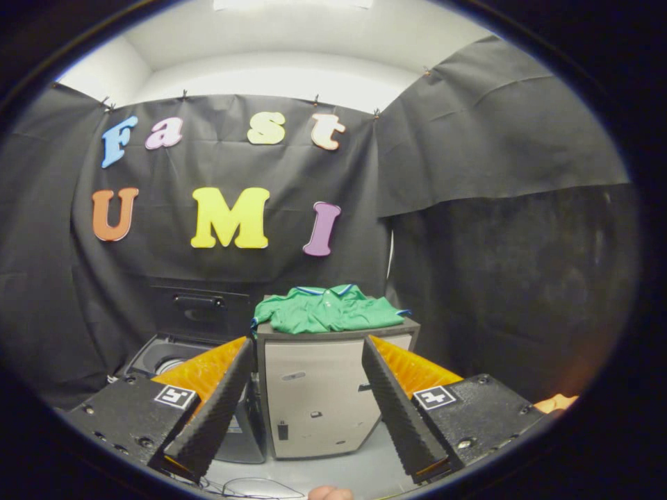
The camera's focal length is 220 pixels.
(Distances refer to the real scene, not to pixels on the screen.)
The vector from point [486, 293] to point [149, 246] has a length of 140.1cm.
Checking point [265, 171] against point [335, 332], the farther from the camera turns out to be point [265, 171].
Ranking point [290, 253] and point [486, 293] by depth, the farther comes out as point [290, 253].
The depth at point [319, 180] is 104.7cm.
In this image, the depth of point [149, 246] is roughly 80.1cm.
